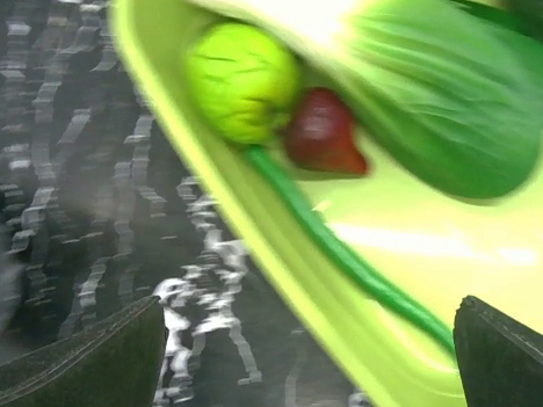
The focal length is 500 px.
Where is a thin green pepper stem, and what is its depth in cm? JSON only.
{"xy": [377, 286], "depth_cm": 31.1}
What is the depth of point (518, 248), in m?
0.317
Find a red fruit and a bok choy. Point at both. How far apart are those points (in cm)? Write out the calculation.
Red fruit: pixel (319, 136), depth ≈ 29.6 cm
Bok choy: pixel (418, 63), depth ≈ 27.2 cm
Gap in the image plane ≈ 6.3 cm
Depth gap = 29.6 - 27.2 = 2.4 cm
Distance = √(gap in the image plane² + depth gap²) = √(6.3² + 2.4²) = 6.7 cm
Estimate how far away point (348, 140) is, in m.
0.302
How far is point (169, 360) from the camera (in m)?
0.336
